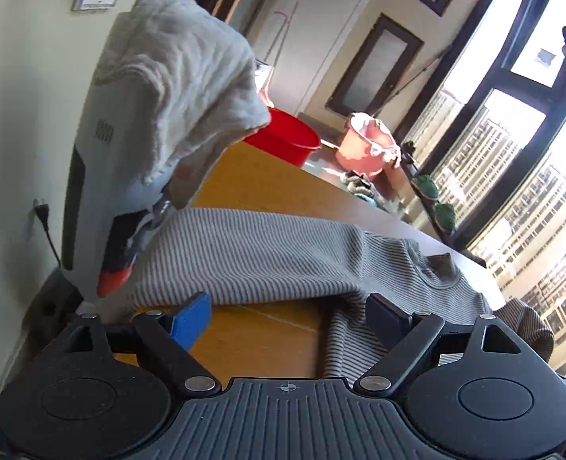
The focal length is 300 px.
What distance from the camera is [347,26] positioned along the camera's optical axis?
1901mm

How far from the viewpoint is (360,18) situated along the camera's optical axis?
184.6 cm

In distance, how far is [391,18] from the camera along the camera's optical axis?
181.4 cm

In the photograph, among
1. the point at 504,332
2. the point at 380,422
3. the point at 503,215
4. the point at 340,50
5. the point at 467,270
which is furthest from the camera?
the point at 340,50

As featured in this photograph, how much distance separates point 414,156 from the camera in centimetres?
211.1

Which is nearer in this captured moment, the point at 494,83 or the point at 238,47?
the point at 238,47

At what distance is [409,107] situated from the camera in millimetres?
2264

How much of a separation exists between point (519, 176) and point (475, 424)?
151.5 cm

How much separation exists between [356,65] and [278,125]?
52.80 inches

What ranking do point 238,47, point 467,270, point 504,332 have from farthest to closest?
1. point 467,270
2. point 238,47
3. point 504,332

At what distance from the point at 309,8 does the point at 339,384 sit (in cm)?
248.1

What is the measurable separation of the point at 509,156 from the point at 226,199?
1.58m

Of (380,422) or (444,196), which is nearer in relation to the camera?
(380,422)

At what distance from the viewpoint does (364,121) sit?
213.4cm

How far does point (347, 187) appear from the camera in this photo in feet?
5.89

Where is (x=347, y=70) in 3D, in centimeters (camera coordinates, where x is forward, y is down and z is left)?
(214.5, -130.1, -52.0)

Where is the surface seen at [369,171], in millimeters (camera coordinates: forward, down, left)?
(1967, -405, -597)

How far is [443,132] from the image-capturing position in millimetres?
1819

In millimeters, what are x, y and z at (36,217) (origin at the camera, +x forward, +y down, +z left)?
(428, -23, 477)

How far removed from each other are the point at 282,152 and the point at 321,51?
1.49 metres

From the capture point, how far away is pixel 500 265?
110.2 cm

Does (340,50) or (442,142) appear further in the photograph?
(340,50)

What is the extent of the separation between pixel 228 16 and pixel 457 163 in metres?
1.59
